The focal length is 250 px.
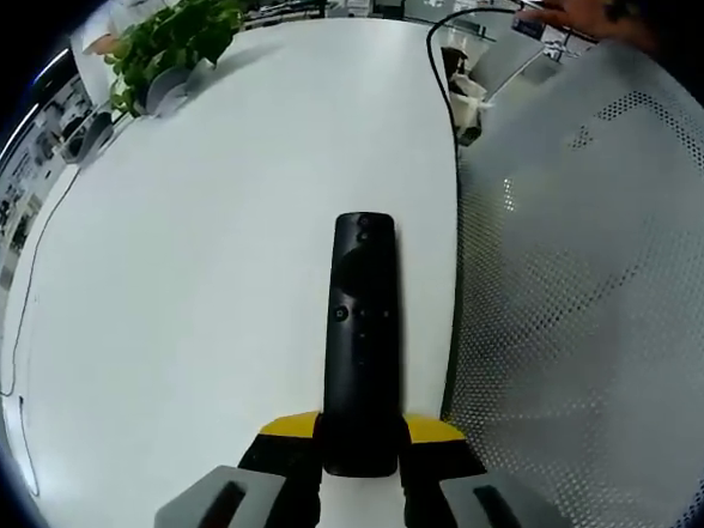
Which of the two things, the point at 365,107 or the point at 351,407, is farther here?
the point at 365,107

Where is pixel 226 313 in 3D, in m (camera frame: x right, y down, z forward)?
(-0.077, 0.029, 0.140)

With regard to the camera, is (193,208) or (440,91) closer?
(193,208)

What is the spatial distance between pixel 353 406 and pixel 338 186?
149mm

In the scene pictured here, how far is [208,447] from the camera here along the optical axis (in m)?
0.101

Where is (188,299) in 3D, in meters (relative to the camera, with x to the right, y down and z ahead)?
(-0.111, 0.021, 0.144)

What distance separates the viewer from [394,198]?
17.9cm

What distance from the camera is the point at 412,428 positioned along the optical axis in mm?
83

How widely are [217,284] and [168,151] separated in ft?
0.758

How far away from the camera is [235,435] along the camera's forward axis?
0.107 metres

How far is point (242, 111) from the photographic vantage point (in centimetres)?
25.7

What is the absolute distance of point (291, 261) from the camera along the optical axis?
0.155m

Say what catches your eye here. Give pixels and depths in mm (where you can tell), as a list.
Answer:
- remote (362, 340): 111 mm
- mesh chair (590, 328)

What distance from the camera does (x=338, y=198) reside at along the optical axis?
0.587ft

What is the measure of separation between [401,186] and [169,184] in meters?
0.226

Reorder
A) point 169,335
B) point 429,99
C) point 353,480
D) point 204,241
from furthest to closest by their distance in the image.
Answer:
point 429,99
point 204,241
point 169,335
point 353,480

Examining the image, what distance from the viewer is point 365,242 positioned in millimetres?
131

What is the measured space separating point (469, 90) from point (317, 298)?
88.5 centimetres
